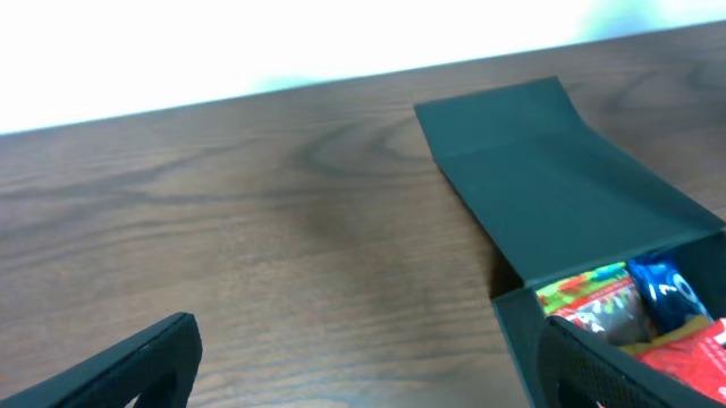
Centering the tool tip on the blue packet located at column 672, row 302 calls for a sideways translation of 28.2 cm right.
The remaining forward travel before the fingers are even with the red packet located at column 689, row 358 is 12.6 cm.
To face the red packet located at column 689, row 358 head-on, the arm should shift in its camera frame down.
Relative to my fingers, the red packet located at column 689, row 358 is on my right.
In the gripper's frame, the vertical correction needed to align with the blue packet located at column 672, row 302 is 15.6 cm down.
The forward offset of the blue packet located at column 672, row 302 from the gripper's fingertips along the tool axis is 19.2 cm.
